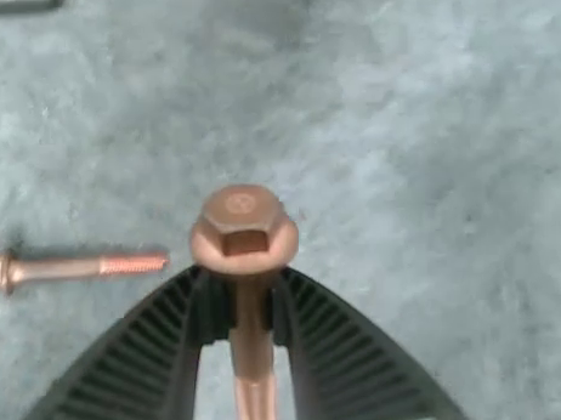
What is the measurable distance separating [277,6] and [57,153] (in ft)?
0.405

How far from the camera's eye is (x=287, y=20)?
0.862 feet

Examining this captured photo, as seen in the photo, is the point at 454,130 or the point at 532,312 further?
the point at 532,312

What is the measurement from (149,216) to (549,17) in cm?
23.9

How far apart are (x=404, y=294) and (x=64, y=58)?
20.4 centimetres

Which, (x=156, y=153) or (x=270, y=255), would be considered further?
(x=156, y=153)

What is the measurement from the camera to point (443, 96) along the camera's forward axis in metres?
0.288

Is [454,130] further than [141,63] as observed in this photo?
Yes

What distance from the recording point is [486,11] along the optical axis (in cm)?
28.9

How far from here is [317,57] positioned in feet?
0.881

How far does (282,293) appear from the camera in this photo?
4.38 inches

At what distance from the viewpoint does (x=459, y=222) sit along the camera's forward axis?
0.300 metres

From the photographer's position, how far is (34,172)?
242mm

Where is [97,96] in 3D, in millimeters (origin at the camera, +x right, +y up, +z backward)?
(-82, 51, -245)

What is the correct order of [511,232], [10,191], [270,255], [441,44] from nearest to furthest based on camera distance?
[270,255], [10,191], [441,44], [511,232]

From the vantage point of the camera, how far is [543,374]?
323 millimetres

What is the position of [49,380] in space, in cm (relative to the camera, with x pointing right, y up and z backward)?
(-10.5, -7.7, -25.3)

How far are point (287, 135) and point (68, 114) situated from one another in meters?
0.102

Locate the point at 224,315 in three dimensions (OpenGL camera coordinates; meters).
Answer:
(-0.012, -0.022, -0.115)

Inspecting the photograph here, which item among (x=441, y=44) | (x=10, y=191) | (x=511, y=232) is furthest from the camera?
(x=511, y=232)

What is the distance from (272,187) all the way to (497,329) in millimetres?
153

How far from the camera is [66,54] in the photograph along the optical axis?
0.786 feet

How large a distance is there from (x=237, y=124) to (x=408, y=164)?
0.094 metres
